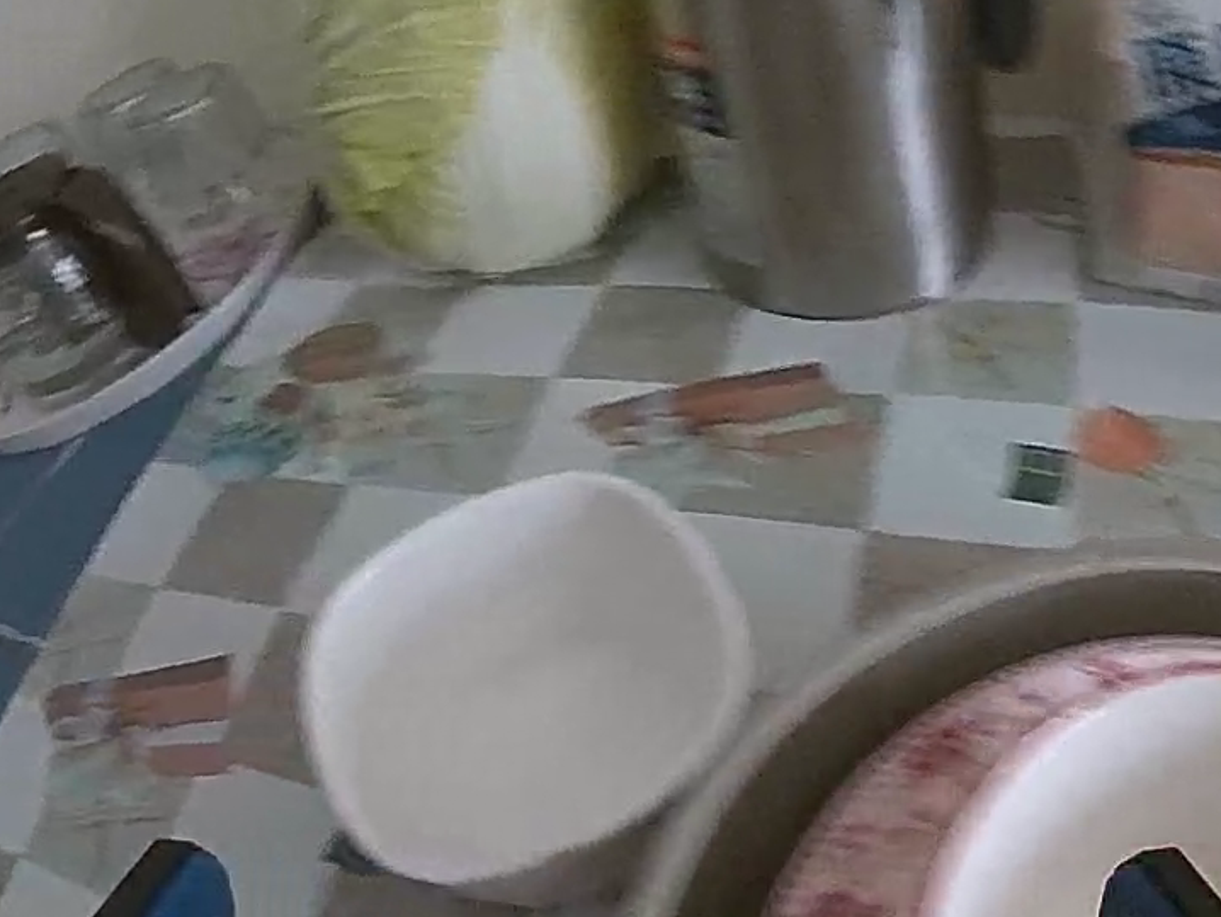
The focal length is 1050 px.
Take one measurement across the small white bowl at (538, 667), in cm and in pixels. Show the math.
Physical size ~ 11.2 cm
Edges: (335, 813), (725, 579)
Size in pixels = sqrt((725 - 335)**2 + (813 - 579)**2) = 455 px
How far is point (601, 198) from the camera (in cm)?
42.7
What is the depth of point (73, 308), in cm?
46.3
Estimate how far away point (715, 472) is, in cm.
36.4
